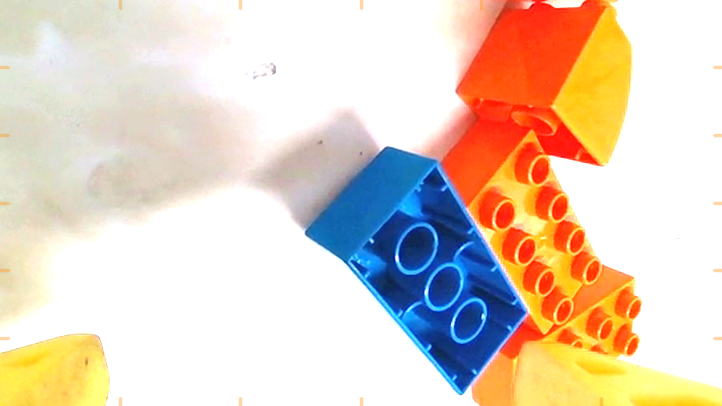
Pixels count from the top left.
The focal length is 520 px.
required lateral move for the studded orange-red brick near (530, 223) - right
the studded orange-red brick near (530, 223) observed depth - 0.150 m
